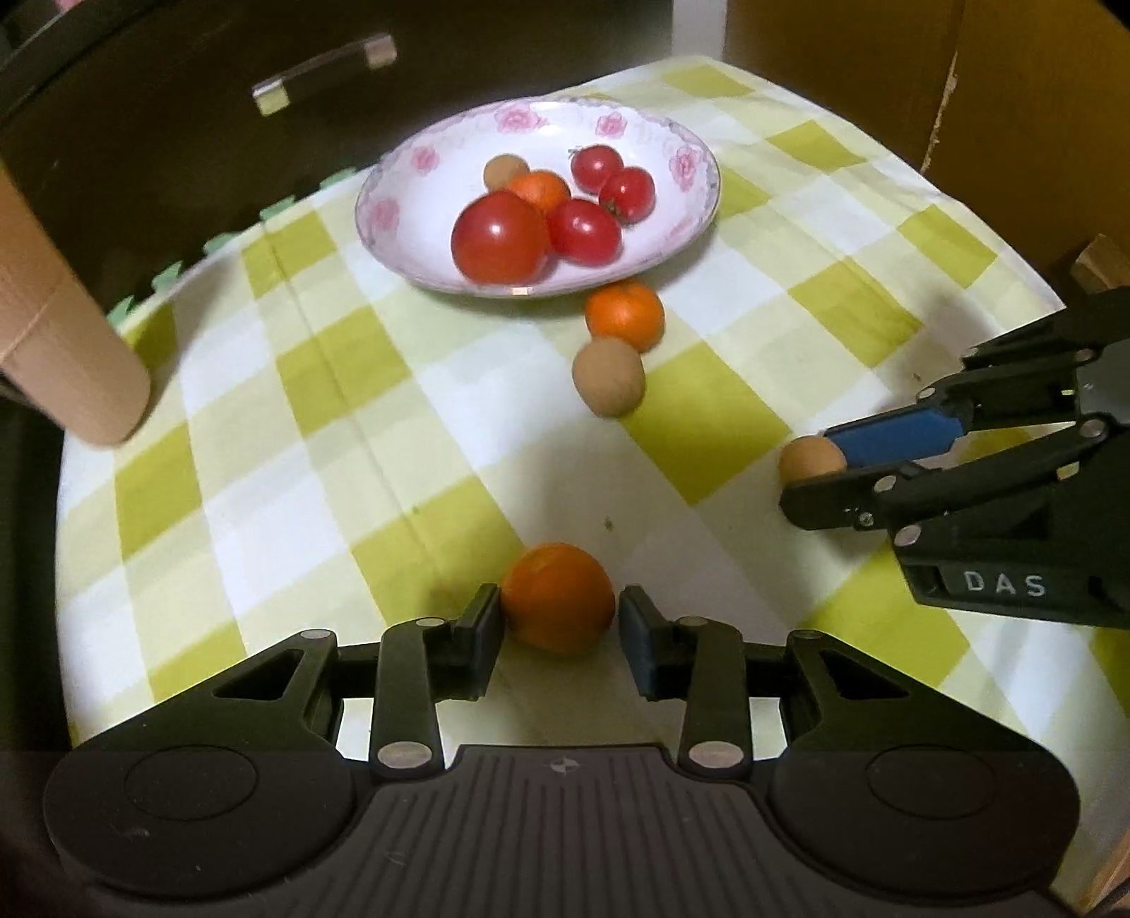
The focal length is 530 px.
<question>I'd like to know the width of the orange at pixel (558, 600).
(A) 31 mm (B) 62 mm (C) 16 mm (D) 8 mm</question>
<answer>(A)</answer>
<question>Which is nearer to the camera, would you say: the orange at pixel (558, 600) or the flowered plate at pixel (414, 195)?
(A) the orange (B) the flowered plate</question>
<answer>(A)</answer>
